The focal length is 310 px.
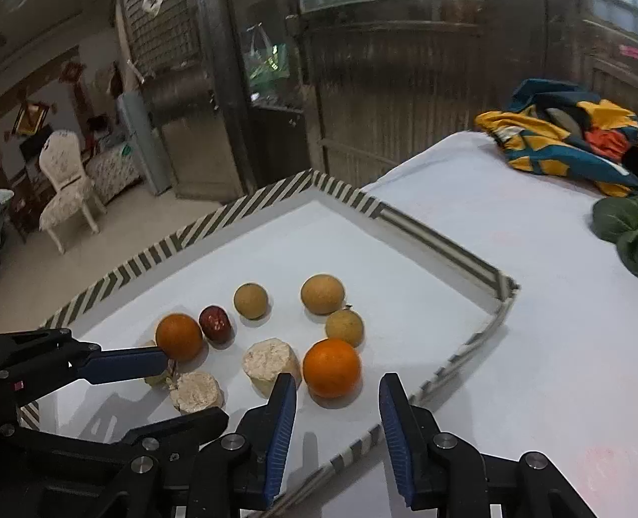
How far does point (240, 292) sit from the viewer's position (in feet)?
0.657

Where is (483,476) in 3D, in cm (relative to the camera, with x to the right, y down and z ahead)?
(3.9, 5.0, 5.2)

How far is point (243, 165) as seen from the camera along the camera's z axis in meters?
1.849

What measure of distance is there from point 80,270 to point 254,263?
7.669 ft

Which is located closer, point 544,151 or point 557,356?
point 557,356

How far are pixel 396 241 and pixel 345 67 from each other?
2.674 feet

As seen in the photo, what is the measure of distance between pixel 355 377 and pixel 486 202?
0.830ft

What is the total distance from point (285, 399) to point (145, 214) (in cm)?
260.8

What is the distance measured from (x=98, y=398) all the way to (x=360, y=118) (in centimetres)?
95.0

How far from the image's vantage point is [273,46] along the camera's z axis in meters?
2.241

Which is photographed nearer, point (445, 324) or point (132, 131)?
point (445, 324)

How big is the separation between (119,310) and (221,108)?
1680 millimetres

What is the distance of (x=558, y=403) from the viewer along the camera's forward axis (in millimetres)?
128

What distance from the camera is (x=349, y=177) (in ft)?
3.602

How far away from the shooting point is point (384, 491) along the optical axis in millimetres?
114

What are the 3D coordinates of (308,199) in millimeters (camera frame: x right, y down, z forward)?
(-11, -62, 314)

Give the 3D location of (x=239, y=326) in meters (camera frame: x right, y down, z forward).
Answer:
(-0.056, 0.046, 0.205)

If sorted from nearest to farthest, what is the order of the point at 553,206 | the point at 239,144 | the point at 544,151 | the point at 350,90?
the point at 553,206, the point at 544,151, the point at 350,90, the point at 239,144

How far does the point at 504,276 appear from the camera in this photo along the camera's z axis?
0.543 feet

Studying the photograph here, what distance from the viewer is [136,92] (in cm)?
183.1

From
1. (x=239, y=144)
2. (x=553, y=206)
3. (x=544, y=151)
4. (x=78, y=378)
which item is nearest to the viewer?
(x=78, y=378)

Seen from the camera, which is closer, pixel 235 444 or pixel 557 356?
pixel 235 444

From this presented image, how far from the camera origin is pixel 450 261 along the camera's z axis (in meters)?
0.202
